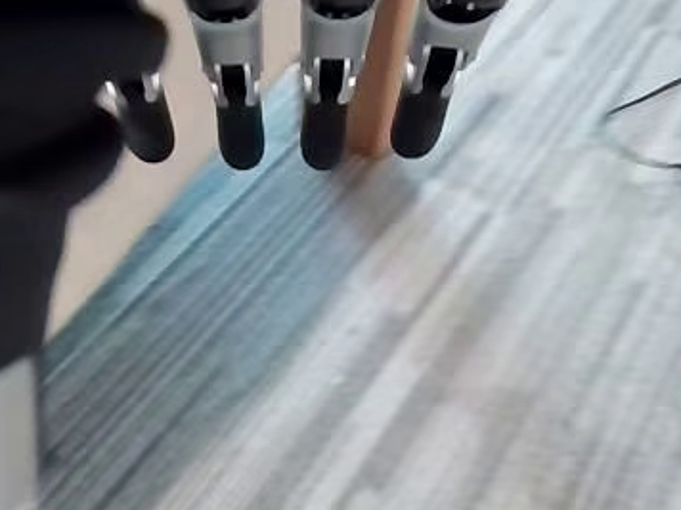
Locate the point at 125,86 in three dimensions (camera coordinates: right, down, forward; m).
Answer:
(-0.061, -0.047, 0.170)

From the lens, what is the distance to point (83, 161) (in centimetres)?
9.1

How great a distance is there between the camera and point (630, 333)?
2.250 feet

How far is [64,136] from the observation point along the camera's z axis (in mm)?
85

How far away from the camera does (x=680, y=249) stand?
743mm

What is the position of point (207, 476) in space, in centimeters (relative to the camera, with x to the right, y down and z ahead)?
(-13.7, 22.9, 59.9)

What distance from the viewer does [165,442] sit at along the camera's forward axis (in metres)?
0.62

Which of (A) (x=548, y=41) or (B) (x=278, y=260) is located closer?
(B) (x=278, y=260)

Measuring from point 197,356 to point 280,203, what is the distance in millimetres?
227

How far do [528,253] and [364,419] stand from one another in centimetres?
28.9

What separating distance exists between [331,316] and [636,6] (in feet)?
2.24

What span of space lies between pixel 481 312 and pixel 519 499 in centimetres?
20.6

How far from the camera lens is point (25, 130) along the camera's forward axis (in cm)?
7.9

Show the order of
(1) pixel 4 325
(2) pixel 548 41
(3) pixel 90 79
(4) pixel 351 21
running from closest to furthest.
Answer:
(3) pixel 90 79 < (1) pixel 4 325 < (4) pixel 351 21 < (2) pixel 548 41

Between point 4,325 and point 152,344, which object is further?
point 152,344

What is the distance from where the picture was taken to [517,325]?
2.258ft

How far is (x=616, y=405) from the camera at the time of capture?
2.109 ft

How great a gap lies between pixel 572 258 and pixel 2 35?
0.74 meters

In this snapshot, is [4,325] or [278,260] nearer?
[4,325]

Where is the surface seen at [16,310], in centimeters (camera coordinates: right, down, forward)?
(-5.9, 1.0, 10.6)

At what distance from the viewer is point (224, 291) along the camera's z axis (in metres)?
0.71

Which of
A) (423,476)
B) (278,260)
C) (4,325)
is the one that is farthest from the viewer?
(278,260)

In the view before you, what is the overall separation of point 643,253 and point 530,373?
21.8 centimetres
